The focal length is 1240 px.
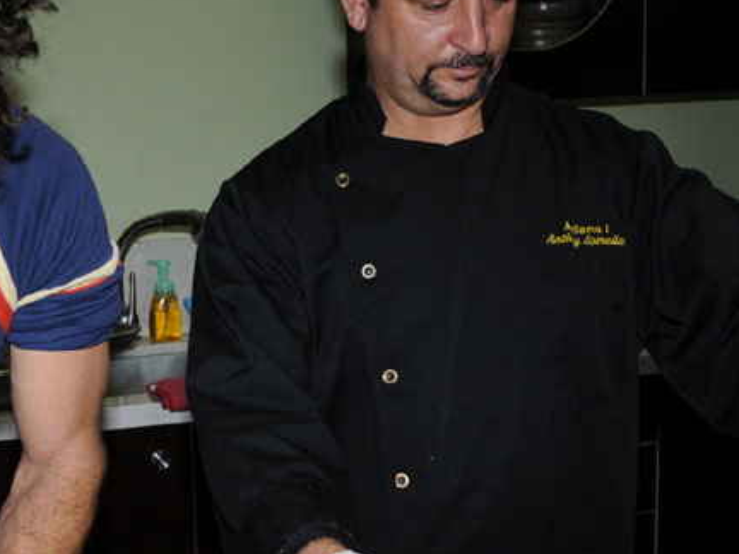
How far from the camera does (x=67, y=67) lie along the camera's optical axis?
3073mm

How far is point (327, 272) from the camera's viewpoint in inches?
67.1

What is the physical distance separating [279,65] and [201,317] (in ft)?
5.67

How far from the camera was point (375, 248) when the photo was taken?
5.64 feet

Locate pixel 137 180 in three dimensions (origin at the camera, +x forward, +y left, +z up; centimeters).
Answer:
(319, 60, 25)

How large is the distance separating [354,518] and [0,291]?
0.53m

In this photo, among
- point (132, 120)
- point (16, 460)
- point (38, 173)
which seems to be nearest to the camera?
point (38, 173)

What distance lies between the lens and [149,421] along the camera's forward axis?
267cm

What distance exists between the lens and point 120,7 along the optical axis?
10.2 feet

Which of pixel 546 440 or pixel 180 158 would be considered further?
pixel 180 158

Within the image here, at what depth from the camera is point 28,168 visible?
1.53m

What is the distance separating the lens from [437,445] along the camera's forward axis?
5.52 feet

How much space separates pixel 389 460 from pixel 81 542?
0.42 m

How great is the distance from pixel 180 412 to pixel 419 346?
1.11m

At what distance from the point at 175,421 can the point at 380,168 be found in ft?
3.68

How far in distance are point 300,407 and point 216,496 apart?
0.15 meters

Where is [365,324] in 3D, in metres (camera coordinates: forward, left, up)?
(1.69, 0.01, -0.06)

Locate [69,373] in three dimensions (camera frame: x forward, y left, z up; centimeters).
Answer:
(159, 39, -13)

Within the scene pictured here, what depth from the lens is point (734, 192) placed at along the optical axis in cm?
393

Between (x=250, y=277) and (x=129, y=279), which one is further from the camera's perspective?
(x=129, y=279)

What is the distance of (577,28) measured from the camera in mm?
3164

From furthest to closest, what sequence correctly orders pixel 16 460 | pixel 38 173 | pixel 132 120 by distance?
pixel 132 120
pixel 16 460
pixel 38 173
